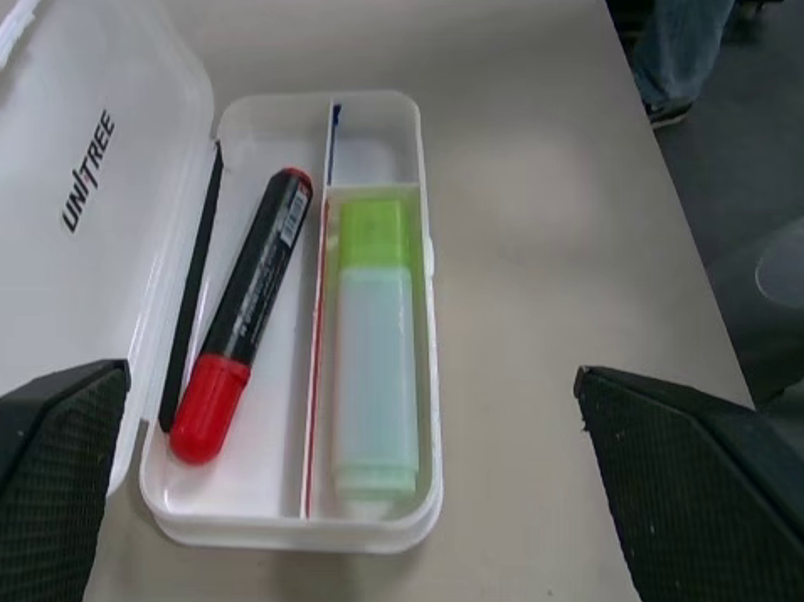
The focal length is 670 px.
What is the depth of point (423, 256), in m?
0.229
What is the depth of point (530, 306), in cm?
23.1
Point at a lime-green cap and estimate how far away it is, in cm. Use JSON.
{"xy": [372, 221], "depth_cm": 23.8}
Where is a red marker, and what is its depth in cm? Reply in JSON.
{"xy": [222, 364], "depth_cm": 20.9}
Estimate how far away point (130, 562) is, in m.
0.193
